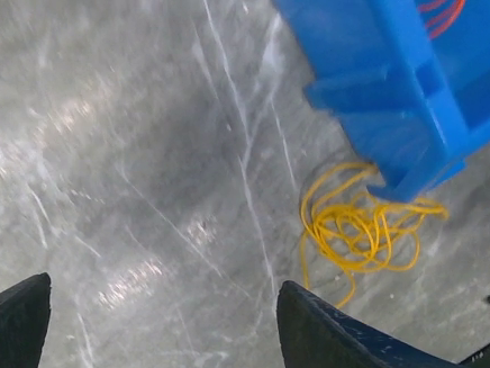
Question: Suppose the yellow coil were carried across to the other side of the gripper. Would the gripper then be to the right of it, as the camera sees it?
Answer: Yes

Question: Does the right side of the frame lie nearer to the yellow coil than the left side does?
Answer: Yes

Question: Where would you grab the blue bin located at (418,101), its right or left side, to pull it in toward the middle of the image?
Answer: Left

